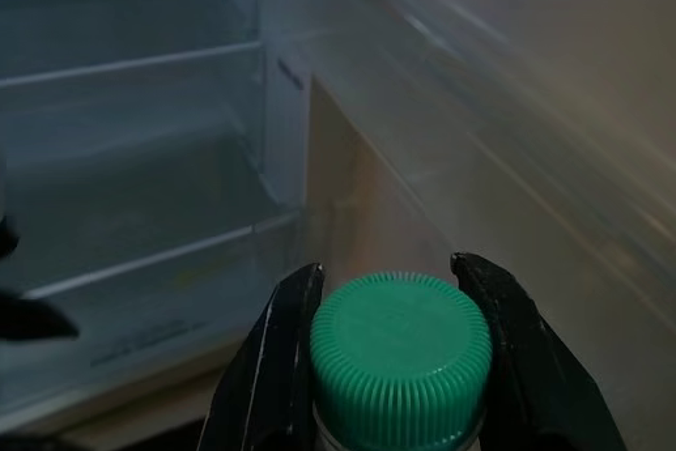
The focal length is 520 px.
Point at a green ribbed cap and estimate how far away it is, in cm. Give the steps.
Position in the image: (400, 345)
Endpoints: (314, 368), (489, 368)
Apparent size = 489 - 314 = 175 px
Actual size: about 2.5 cm
Depth = focal length * actual size / apparent size = 520 * 2.5 / 175 = 7.4 cm
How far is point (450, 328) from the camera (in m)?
0.077
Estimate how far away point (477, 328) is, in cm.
7.7
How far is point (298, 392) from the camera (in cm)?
7.0
